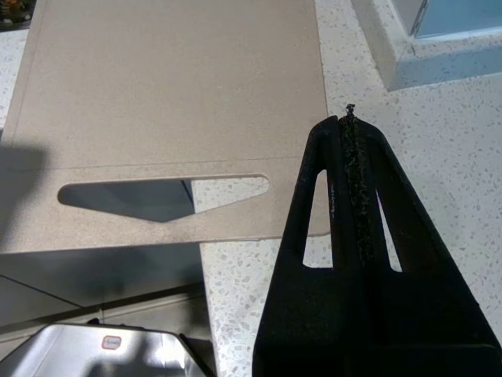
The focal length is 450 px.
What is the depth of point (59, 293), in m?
0.821
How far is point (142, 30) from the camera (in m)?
0.399
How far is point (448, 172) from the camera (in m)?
0.357
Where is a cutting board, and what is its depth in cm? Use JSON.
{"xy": [168, 49], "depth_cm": 39.1}
